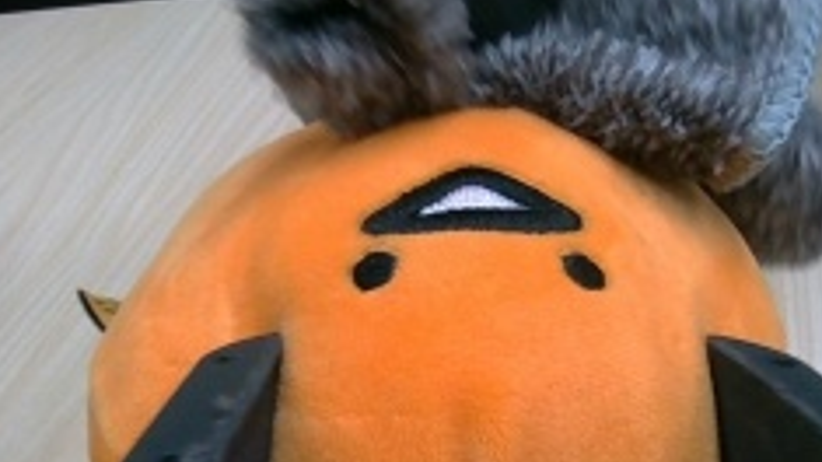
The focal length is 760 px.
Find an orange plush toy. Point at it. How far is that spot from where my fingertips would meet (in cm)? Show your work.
Where the fingertips would meet: pixel (491, 389), depth ≈ 11.4 cm
Orange plush toy: pixel (491, 243), depth ≈ 9.0 cm
Ahead = object depth − fingertip depth = 9.0 − 11.4 = -2.4 cm
Right of the fingertips ≈ -0.2 cm
Down from the fingertips ≈ -1.9 cm
Straight-line distance = √(ahead² + right² + down²) = √((-2.4)² + (-0.2)² + (-1.9)²) = 3.1 cm
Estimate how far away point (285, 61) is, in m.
0.114
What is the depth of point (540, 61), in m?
0.114
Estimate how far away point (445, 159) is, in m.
0.098
